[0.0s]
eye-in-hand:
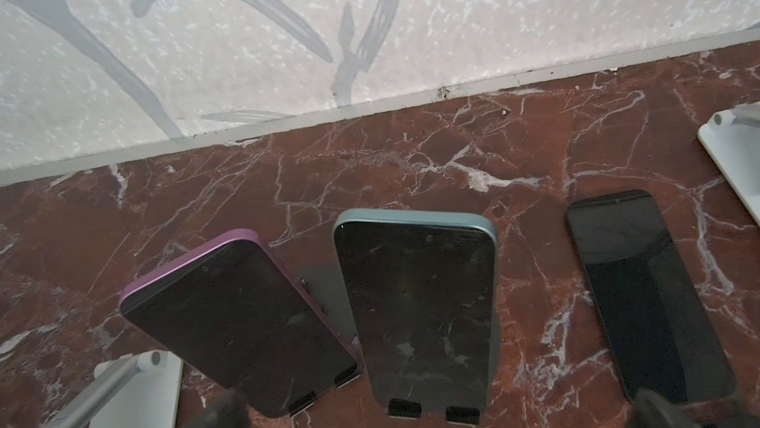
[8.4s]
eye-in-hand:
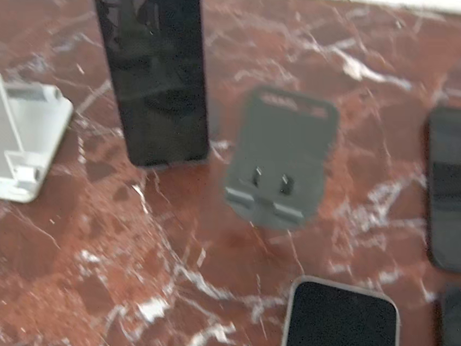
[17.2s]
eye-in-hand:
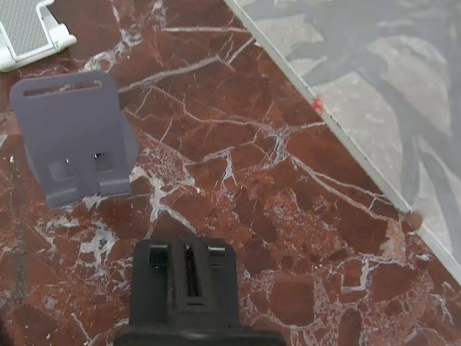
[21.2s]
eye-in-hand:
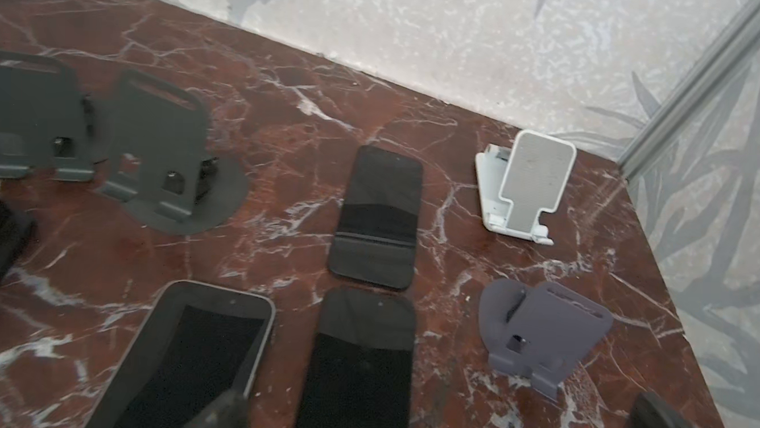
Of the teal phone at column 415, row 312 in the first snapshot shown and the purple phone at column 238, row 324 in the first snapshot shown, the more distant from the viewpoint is the purple phone.
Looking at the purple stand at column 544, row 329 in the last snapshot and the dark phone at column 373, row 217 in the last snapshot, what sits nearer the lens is the purple stand.
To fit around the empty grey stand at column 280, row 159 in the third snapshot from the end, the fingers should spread six centimetres.
